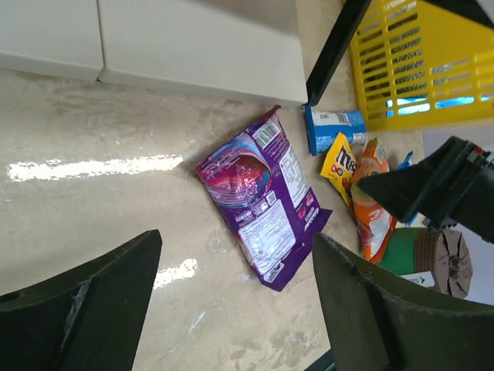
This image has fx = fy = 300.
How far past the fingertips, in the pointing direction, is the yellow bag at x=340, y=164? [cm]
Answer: 21.4 cm
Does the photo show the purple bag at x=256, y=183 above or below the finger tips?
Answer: Above
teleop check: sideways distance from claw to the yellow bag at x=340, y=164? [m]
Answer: Right 0.130 m
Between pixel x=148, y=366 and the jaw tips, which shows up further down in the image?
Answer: Pixel x=148, y=366
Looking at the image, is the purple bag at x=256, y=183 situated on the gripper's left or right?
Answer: Right
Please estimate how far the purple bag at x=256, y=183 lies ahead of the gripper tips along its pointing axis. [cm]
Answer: 11.8 cm
